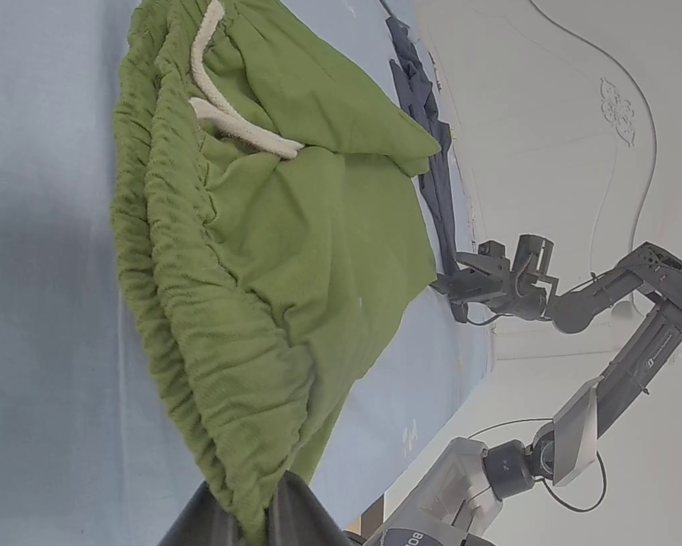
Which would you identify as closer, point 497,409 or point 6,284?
point 6,284

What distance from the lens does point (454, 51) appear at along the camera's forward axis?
1184 mm

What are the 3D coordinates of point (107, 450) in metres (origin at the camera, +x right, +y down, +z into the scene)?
(-0.084, 0.067, 0.100)

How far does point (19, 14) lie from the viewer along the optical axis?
0.086 meters

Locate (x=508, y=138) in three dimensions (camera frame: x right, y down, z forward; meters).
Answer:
(0.548, -0.425, 1.069)

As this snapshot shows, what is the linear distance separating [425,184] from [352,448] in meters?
0.470

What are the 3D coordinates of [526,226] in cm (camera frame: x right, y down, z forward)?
(56.4, -14.2, 102.8)

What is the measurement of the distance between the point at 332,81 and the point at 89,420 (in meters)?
0.238

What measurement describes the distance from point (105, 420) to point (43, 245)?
0.232 feet

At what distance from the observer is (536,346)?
96.6cm

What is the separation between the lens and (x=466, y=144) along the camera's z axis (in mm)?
1137

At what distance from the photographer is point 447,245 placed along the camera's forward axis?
2.112 ft

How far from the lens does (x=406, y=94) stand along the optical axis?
0.634 meters

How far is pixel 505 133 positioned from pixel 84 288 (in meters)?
1.244

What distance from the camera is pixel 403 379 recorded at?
38.2 centimetres

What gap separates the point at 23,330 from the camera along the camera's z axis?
0.271 feet

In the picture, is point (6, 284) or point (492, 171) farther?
point (492, 171)

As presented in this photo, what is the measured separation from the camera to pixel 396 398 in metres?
0.356

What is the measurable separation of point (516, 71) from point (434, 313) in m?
1.021

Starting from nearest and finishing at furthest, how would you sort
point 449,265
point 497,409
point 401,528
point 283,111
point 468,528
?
point 283,111 < point 401,528 < point 468,528 < point 449,265 < point 497,409

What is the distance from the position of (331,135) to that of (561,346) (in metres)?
0.997

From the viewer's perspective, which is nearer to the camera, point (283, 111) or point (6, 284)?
point (6, 284)

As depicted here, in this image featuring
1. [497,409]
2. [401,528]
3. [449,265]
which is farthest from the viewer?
[497,409]
